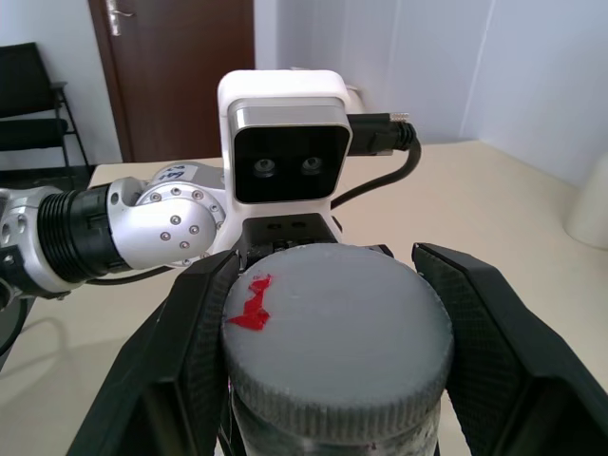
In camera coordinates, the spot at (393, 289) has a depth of 82 mm.
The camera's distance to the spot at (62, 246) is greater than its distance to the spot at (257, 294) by 133 mm.
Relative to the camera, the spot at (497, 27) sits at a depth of 759 mm.
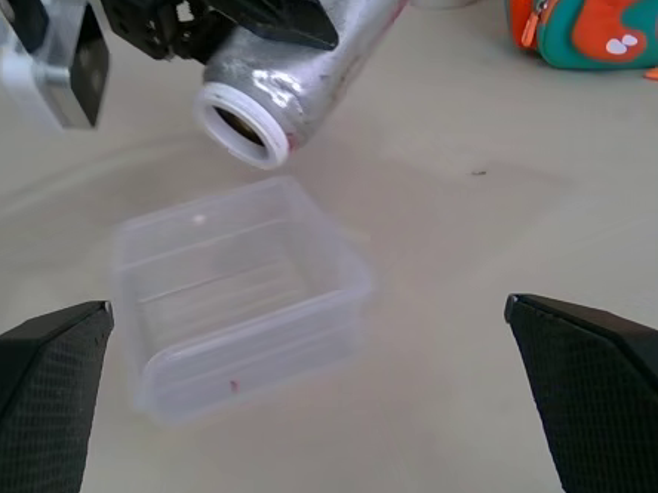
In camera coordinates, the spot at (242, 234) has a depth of 342 mm.
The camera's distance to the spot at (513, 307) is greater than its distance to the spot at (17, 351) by 38 mm.
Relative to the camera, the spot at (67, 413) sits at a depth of 75 mm.
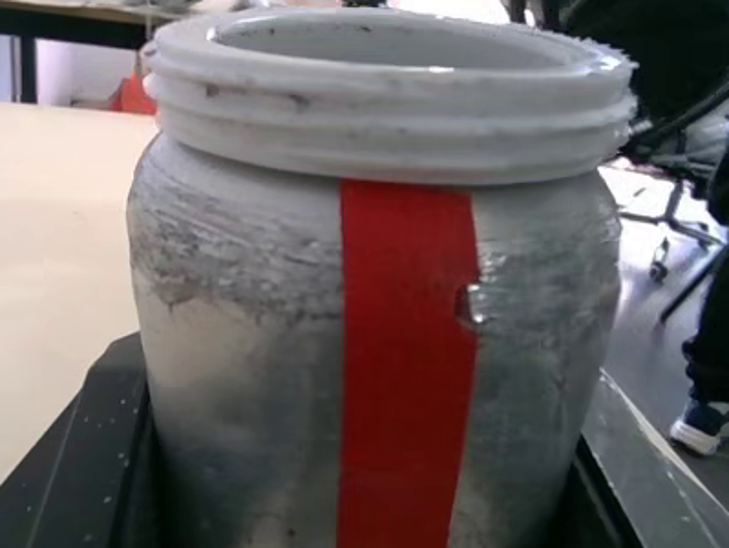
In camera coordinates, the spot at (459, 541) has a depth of 64 mm.
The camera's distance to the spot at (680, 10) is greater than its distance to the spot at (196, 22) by 201 mm.
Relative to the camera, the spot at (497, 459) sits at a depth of 62 mm.
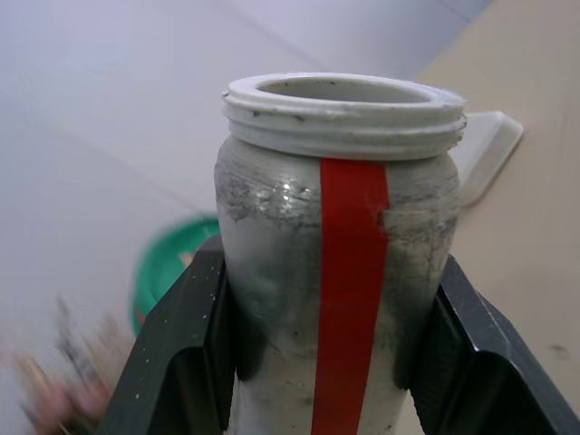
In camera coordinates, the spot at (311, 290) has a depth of 58 mm.
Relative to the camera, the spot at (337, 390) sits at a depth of 68 mm.
